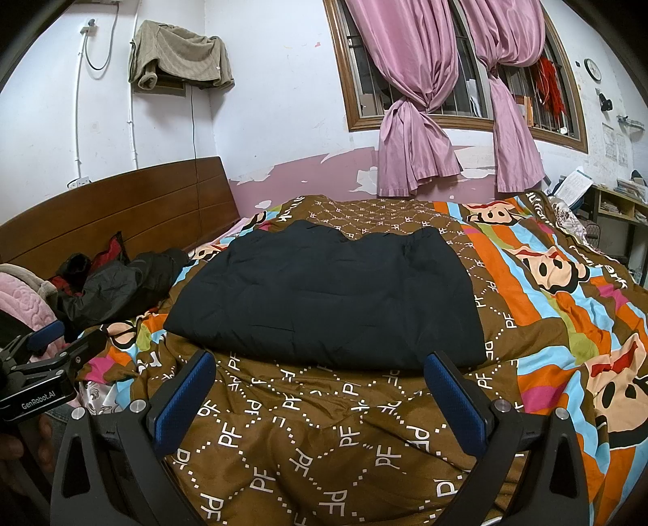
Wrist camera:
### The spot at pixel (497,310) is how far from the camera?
Somewhere near 35.5 centimetres.

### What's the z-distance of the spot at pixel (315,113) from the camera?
The spot at pixel (315,113) sits about 125.1 centimetres away.

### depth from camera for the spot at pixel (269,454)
That's 23.9 centimetres.

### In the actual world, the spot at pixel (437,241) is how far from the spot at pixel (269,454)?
I'd say 44.2 centimetres.

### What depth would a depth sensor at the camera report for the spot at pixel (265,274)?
Looks like 40.0 centimetres.

